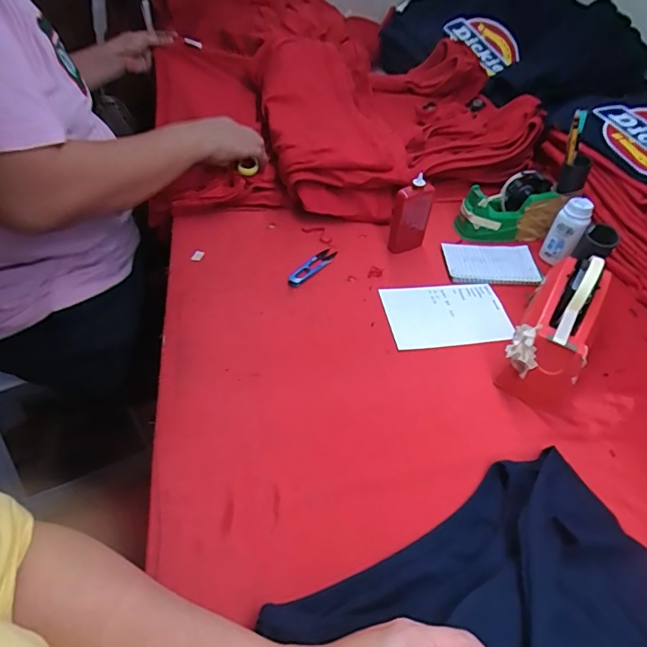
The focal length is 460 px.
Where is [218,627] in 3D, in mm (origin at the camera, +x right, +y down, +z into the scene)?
(-65, 187, 285)

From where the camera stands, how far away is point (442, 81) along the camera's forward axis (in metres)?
0.99

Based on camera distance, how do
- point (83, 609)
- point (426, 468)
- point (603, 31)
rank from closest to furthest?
point (83, 609) < point (426, 468) < point (603, 31)

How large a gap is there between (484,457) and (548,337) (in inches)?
5.61

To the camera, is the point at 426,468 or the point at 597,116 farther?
the point at 597,116

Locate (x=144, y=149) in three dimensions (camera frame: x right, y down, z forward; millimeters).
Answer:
(-233, -227, 605)

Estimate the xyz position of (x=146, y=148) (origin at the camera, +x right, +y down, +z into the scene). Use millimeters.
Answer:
(-232, -228, 606)

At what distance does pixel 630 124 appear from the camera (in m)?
0.76

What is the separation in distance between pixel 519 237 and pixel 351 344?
37.1 cm

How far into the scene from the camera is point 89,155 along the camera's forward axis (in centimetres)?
54.9

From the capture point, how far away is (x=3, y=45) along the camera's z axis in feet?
1.55

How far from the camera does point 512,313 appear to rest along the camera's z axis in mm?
647

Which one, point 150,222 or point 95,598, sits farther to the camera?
point 150,222

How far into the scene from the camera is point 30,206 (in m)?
0.55

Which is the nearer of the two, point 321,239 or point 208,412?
point 208,412

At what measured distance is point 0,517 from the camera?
28.8 cm

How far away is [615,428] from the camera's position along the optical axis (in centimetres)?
51.7

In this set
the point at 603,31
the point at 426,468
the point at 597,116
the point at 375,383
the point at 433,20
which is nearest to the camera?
the point at 426,468

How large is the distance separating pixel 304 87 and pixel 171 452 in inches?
28.65

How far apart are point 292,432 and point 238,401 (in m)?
0.07

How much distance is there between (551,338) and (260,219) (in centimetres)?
46.1

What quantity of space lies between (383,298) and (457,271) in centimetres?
13.0

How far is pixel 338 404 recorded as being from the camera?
52.2 cm
